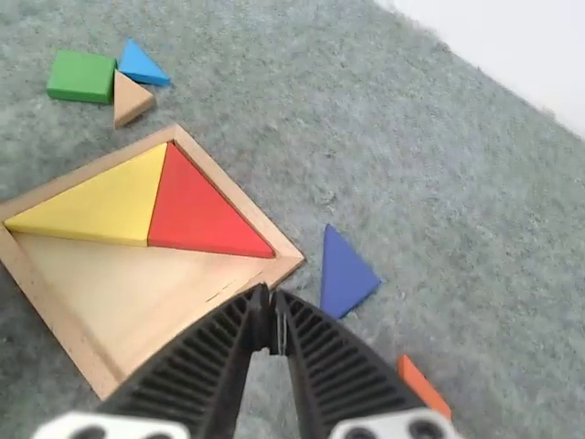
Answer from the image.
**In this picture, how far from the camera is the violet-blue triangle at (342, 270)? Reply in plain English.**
Looks like 240 millimeters.

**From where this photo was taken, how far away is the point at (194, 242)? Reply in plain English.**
About 227 millimeters from the camera.

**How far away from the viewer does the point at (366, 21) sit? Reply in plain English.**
It's 380 millimeters away.

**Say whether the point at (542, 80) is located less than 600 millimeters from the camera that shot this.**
Yep.

